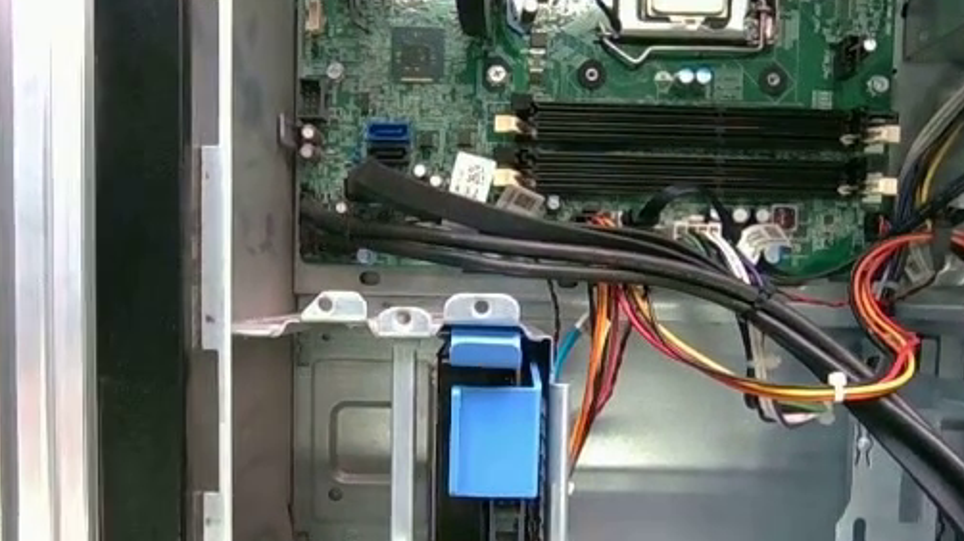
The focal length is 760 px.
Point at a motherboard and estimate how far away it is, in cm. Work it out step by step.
Location: (561, 45)
Edge pixels: (300, 56), (893, 72)
Span in the image = √((893 − 300)² + (72 − 56)²) = 593 px
Actual span ≈ 24.6 cm
Depth = focal length × actual span ÷ span in the image = 760 × 24.6 ÷ 593 = 31.5 cm
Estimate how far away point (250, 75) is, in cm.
25.0
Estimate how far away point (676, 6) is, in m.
0.306
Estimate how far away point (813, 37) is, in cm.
31.2
